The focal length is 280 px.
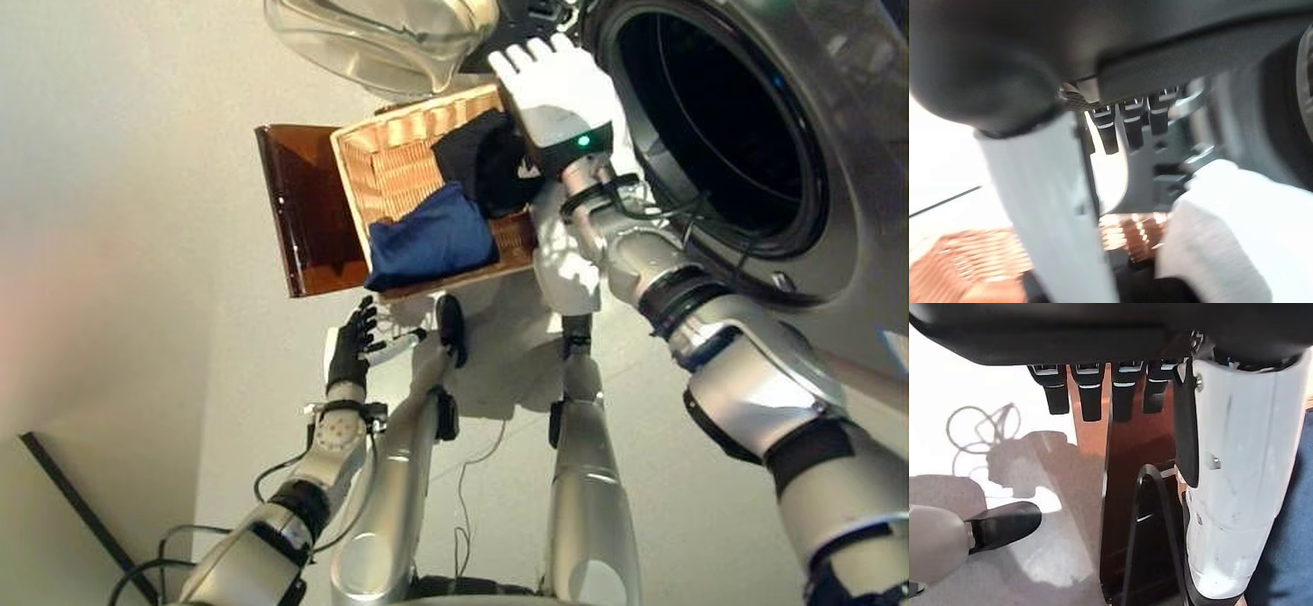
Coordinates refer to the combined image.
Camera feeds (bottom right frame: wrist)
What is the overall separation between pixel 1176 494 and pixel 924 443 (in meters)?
0.411

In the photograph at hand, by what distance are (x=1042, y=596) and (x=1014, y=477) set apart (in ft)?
0.648

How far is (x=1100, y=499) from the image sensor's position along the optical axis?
0.524 m

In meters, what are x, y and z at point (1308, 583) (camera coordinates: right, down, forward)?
(0.113, 0.073, 0.167)

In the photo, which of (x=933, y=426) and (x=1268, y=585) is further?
(x=933, y=426)

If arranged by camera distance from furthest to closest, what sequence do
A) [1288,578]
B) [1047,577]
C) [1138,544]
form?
[1047,577] → [1138,544] → [1288,578]

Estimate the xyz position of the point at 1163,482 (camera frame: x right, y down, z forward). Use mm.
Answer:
(44, 24, 240)

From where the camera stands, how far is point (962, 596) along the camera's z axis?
1.396 ft

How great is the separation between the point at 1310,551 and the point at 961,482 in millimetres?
457

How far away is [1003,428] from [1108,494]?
0.233 metres

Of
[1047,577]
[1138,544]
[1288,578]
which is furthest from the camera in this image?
[1047,577]

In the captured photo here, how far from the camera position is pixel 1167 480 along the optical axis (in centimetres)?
24.1

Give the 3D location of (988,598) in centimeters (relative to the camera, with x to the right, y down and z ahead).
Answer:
(-18.7, 21.9, 43.7)

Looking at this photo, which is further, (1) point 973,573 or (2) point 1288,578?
(1) point 973,573

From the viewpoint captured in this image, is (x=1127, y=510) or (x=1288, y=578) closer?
(x=1288, y=578)

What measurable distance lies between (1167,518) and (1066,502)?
29.2 cm

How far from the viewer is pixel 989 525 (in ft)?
1.349

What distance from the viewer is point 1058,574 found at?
0.477m

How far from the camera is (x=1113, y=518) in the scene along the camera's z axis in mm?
414

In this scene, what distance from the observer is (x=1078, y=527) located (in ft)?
1.642

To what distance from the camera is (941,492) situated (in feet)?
1.445

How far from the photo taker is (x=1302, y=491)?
0.529 ft

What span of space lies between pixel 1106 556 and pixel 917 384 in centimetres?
41.9
